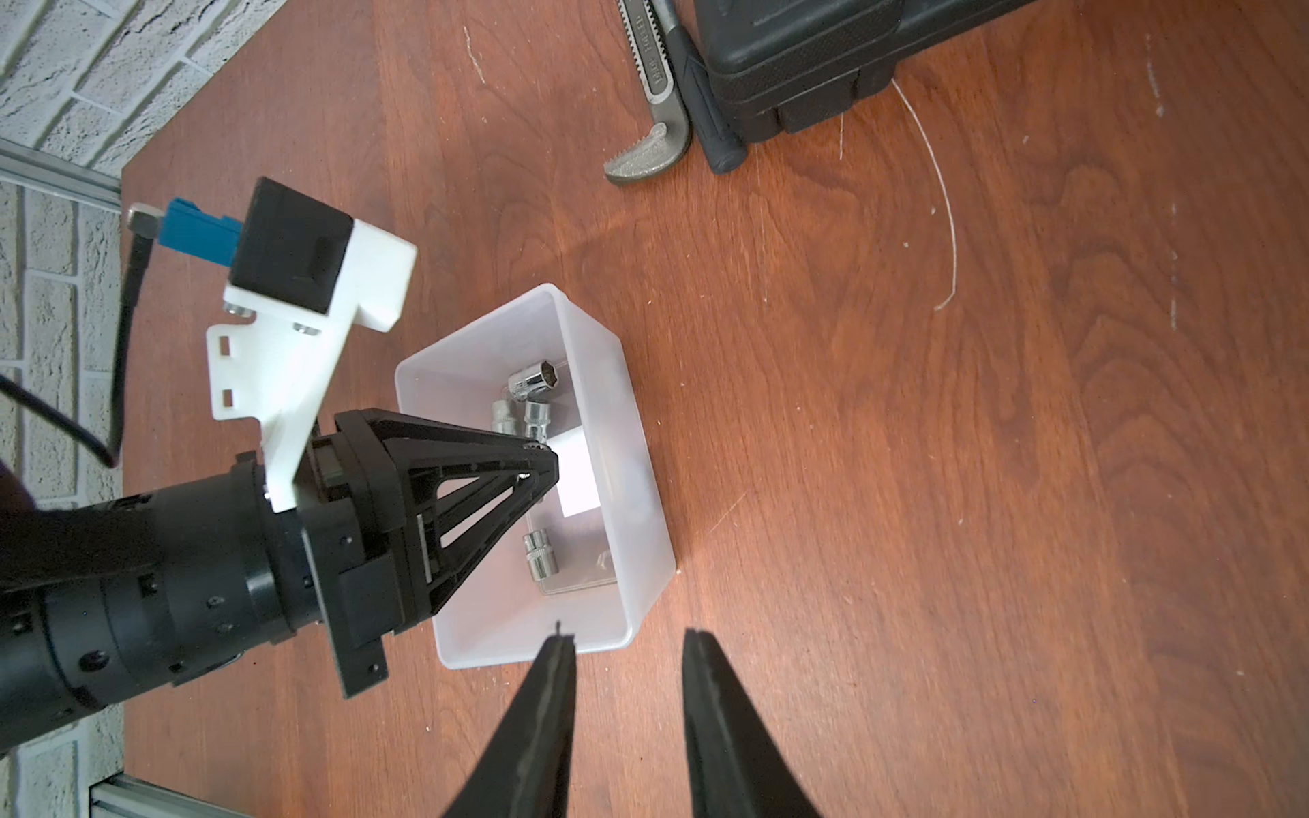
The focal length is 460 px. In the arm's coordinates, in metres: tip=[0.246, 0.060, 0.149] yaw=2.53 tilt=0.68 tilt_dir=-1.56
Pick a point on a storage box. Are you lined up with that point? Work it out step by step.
Storage box: pixel (498, 617)
Where the gripper would land, going straight down: (759, 533)
Error right in the picture ~ -0.134 m
Error up in the picture ~ -0.049 m
Picture right, in the arm's axes = (cos(yaw), sin(yaw)) = (cos(2.53), sin(2.53)) = (-0.819, 0.574)
Picture up, in the arm's axes = (-sin(yaw), cos(yaw)) = (-0.574, -0.819)
Move = error right * picture right + error up * picture up = -0.134 * (-0.819, 0.574) + (-0.049) * (-0.574, -0.819) = (0.138, -0.037) m
Target = tip + move = (0.246, 0.060) + (0.138, -0.037) = (0.384, 0.023) m
Distance to move = sqrt(0.138**2 + (-0.037)**2) = 0.143 m
Lined up (within 0.02 m)? 0.143 >= 0.02, so no
